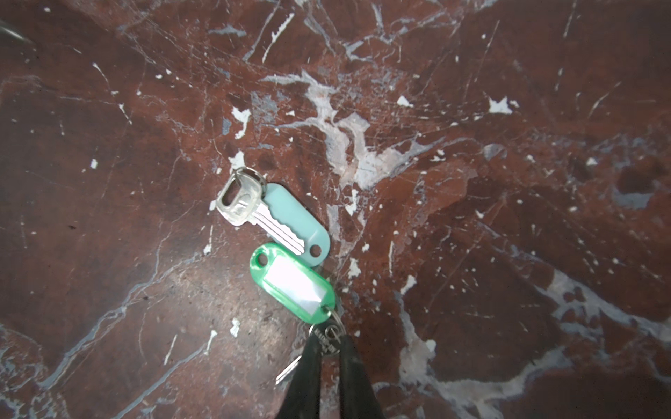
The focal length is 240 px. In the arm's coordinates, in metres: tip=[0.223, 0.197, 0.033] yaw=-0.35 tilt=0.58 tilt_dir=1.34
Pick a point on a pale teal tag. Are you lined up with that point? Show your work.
Pale teal tag: pixel (290, 218)
Where the gripper would land: (327, 325)
Gap right in the picture ~ -0.019 m
Gap up in the picture ~ 0.049 m
Picture right, in the arm's axes = (cos(yaw), sin(yaw)) = (cos(-0.35), sin(-0.35)) = (0.939, -0.343)
Picture up, in the arm's axes = (-sin(yaw), cos(yaw)) = (0.343, 0.939)
Move = gap right * picture right + gap up * picture up = -0.019 * (0.939, -0.343) + 0.049 * (0.343, 0.939) = (-0.001, 0.053) m
Goal = tip + move = (0.223, 0.197) + (-0.001, 0.053) = (0.222, 0.250) m
Distance to move = sqrt((-0.001)**2 + 0.053**2) = 0.053 m
Lined up (within 0.02 m)? 0.053 >= 0.02, so no
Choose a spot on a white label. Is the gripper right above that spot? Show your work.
White label: pixel (294, 286)
Where the gripper would land: (327, 325)
Gap right in the picture ~ -0.016 m
Gap up in the picture ~ 0.018 m
Picture right, in the arm's axes = (cos(yaw), sin(yaw)) = (cos(-0.35), sin(-0.35)) = (0.939, -0.343)
Picture up, in the arm's axes = (-sin(yaw), cos(yaw)) = (0.343, 0.939)
Move = gap right * picture right + gap up * picture up = -0.016 * (0.939, -0.343) + 0.018 * (0.343, 0.939) = (-0.009, 0.022) m
Goal = tip + move = (0.223, 0.197) + (-0.009, 0.022) = (0.214, 0.219) m
Distance to move = sqrt((-0.009)**2 + 0.022**2) = 0.024 m
Lined up (within 0.02 m)? 0.024 >= 0.02, so no
